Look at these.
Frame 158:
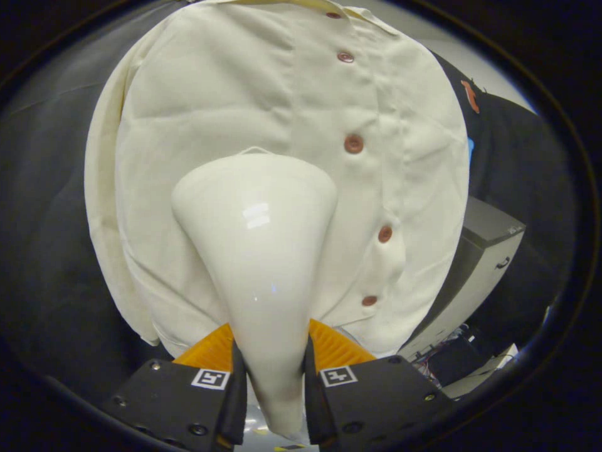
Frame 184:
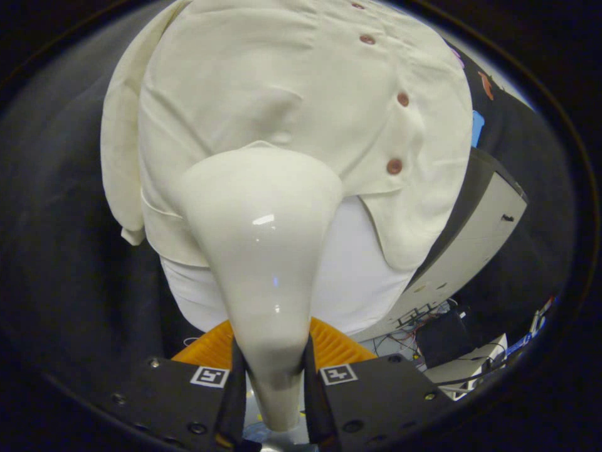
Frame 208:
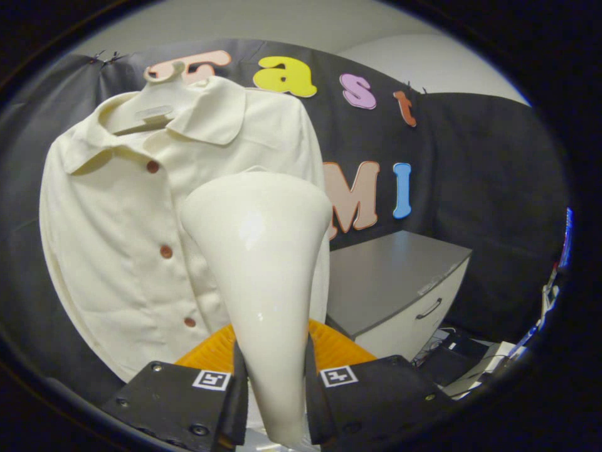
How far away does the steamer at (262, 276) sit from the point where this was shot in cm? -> 10.0 cm
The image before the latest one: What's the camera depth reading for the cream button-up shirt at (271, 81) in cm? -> 11.3 cm
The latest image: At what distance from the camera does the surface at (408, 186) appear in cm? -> 91.2 cm
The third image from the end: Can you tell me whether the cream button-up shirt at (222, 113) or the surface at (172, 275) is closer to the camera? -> The cream button-up shirt at (222, 113)
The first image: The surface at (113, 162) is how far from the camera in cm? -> 11.0 cm
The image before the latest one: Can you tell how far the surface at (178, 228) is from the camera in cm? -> 15.9 cm
